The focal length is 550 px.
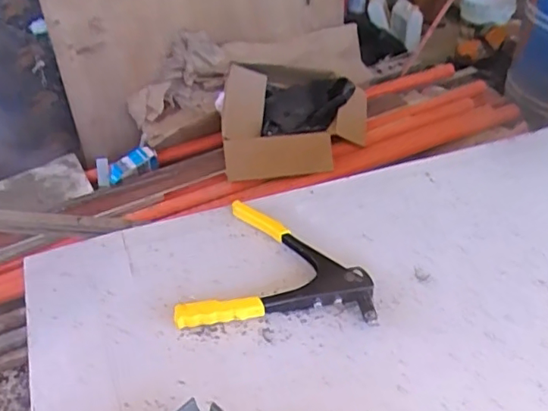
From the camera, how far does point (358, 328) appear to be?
0.676 metres

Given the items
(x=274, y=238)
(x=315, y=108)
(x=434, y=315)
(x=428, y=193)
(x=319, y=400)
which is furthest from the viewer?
(x=315, y=108)

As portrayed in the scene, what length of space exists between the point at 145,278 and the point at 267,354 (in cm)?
20.6

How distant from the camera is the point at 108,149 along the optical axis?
2.229m

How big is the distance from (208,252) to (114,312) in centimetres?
15.2

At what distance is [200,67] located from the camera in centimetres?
207.1

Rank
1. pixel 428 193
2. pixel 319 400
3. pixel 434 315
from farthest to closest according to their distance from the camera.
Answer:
pixel 428 193, pixel 434 315, pixel 319 400

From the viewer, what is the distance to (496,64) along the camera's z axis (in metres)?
2.656

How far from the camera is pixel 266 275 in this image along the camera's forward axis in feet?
2.424

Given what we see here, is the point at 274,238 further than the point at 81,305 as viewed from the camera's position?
Yes

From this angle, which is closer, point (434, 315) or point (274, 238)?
point (434, 315)

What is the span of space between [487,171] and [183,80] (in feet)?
4.880

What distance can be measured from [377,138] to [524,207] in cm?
126.3

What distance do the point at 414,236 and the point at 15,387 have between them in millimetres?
1305

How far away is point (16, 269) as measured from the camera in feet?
5.569

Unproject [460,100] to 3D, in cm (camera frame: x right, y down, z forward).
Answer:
(78.2, -44.1, 228.2)

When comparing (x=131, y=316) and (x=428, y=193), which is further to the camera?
(x=428, y=193)

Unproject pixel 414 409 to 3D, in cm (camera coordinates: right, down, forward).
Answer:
(15.3, 22.1, 59.4)

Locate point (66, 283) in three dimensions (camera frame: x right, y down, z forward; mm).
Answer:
(-266, 100, 729)

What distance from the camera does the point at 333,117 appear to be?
2033 mm

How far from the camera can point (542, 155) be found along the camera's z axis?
89.7 centimetres

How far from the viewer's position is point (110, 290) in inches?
28.80

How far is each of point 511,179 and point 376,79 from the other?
165.3 centimetres
